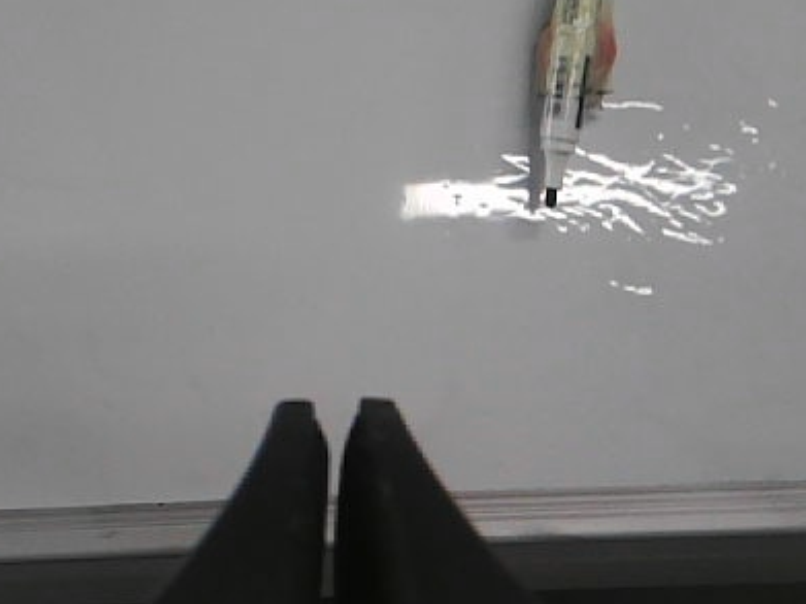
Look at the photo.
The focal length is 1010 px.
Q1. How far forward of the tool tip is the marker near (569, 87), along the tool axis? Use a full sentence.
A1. The gripper's remaining advance to be level with the marker near (569, 87) is 10.4 in.

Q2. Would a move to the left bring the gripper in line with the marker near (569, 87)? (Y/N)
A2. N

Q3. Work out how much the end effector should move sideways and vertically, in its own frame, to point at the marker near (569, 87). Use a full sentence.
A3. The gripper should go 3.6 in to the right and 1.0 in down.

